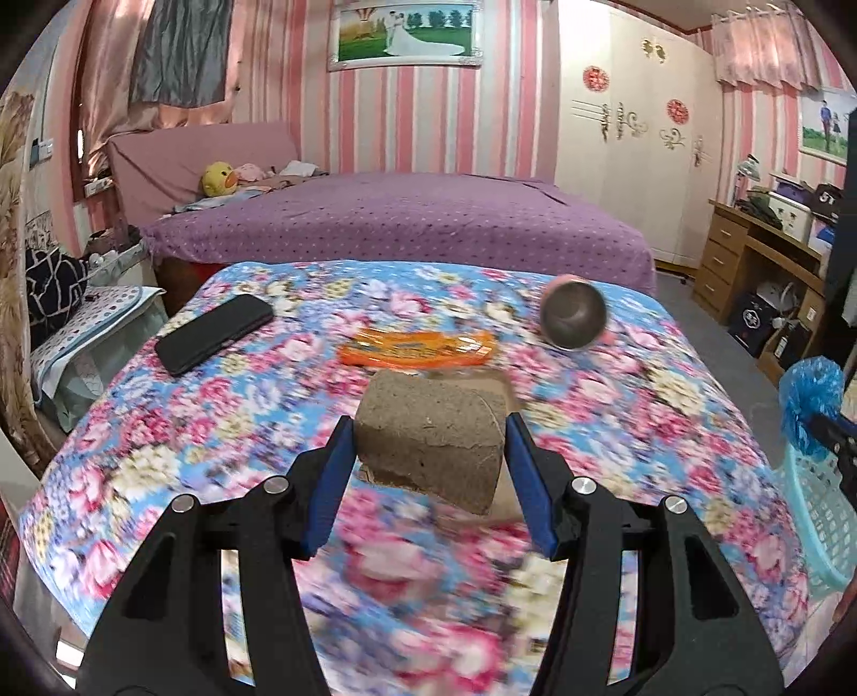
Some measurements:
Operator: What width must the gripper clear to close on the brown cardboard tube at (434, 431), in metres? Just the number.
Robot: 0.053
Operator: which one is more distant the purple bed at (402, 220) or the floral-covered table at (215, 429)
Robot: purple bed
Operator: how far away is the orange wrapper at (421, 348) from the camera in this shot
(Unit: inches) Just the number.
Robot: 13.1
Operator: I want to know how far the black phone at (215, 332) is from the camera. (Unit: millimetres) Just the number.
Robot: 320
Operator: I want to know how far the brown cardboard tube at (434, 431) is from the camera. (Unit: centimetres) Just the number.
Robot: 11.3
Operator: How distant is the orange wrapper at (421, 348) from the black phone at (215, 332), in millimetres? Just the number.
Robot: 236
